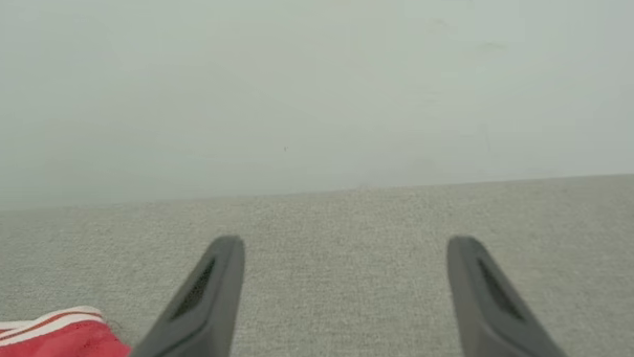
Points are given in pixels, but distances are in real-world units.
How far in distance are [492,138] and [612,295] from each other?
342 millimetres

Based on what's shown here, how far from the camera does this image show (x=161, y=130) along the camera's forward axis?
61.1 centimetres

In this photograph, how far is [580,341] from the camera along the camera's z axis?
23.8 cm

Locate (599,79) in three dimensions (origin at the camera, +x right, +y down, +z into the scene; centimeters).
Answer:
(30.8, -10.9, 55.3)

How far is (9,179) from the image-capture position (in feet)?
2.137

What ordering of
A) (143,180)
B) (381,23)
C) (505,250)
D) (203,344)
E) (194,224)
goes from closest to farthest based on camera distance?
(203,344) < (505,250) < (194,224) < (381,23) < (143,180)

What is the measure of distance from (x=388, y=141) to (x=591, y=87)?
0.230m

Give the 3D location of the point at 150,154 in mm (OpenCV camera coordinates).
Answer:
(-199, -28, 623)

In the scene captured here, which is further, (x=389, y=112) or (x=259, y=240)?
(x=389, y=112)

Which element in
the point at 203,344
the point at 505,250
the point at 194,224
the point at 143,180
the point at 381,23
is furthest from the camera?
the point at 143,180

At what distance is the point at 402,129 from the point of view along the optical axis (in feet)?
1.940

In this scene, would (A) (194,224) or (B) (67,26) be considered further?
(B) (67,26)

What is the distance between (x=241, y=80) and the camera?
58.1 centimetres

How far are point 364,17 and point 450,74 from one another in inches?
4.39

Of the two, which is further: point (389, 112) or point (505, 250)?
point (389, 112)

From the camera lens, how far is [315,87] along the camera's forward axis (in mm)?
580

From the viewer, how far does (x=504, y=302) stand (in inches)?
3.41

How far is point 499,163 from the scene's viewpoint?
0.599 meters

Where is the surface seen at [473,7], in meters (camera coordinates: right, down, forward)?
(0.161, -0.176, 0.536)

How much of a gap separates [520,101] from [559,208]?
239 mm

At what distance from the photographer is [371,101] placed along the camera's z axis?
22.88 inches

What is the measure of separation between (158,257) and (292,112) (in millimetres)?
294

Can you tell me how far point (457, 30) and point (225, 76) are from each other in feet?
0.834
